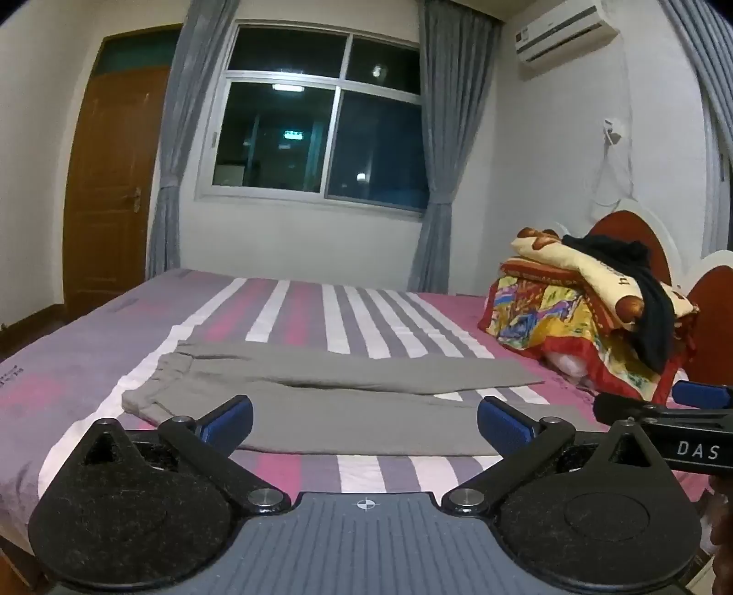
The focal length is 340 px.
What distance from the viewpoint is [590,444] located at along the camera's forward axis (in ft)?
0.25

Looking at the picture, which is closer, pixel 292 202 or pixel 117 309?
pixel 117 309

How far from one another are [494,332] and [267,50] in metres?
2.42

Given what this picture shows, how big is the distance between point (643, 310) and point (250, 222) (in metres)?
2.17

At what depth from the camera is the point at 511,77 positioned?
6.412 feet

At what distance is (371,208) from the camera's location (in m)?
2.30

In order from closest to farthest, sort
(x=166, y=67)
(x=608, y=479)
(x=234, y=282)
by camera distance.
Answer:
(x=608, y=479) < (x=234, y=282) < (x=166, y=67)

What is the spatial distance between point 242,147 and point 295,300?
1505 mm

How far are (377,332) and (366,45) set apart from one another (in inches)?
91.47

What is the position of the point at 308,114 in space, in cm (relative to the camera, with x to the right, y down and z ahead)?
(-40.3, -143.1, 207.2)

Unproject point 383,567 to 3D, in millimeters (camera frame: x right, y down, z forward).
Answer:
(3, 39, 44)

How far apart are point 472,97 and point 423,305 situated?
1.83m

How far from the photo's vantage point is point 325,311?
1134mm

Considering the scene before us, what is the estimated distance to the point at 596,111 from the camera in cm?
122.9

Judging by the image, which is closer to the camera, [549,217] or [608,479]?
[608,479]

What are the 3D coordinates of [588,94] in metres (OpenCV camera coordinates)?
(1.199, -1.208, 1.251)

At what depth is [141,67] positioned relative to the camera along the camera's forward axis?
156.8 cm

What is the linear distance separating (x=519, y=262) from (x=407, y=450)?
0.92m

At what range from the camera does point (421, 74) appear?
202.1cm

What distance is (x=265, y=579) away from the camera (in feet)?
0.13

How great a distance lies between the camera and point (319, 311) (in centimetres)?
114.1

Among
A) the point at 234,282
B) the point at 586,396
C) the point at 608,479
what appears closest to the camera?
the point at 608,479
